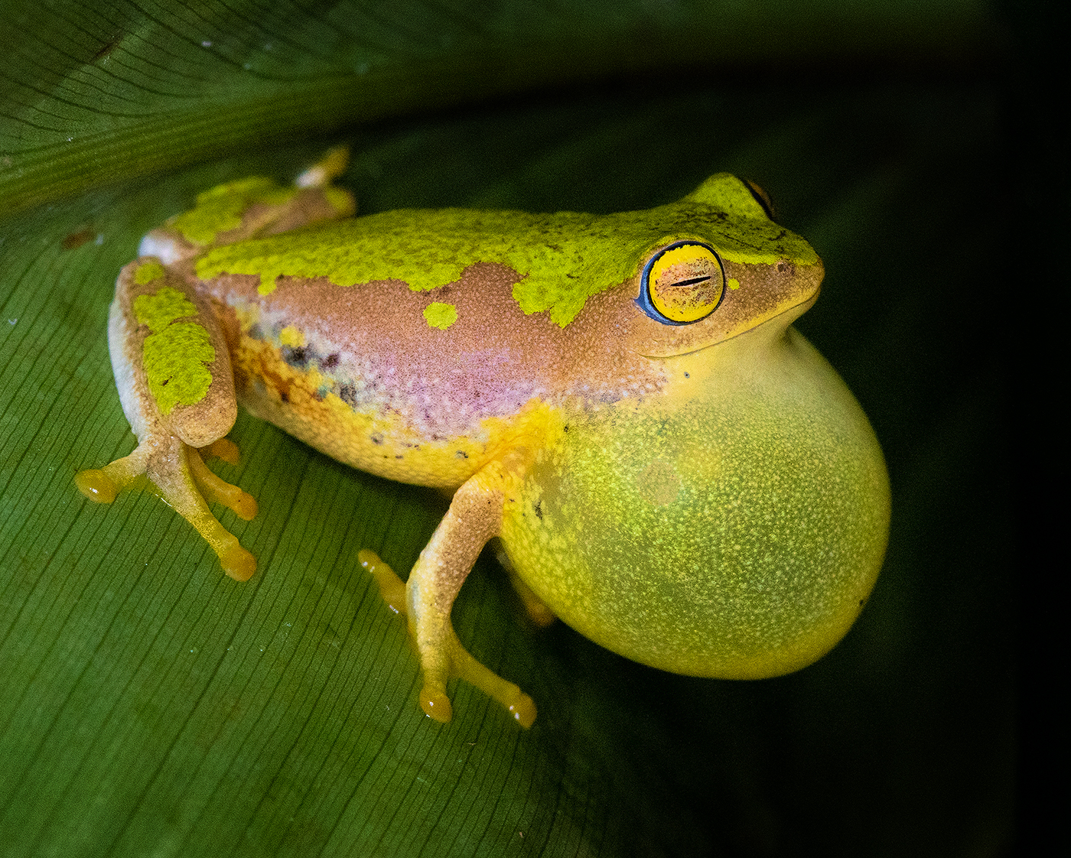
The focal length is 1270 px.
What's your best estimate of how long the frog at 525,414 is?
Roughly 3.1 cm
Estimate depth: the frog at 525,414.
Roughly 4.9 cm
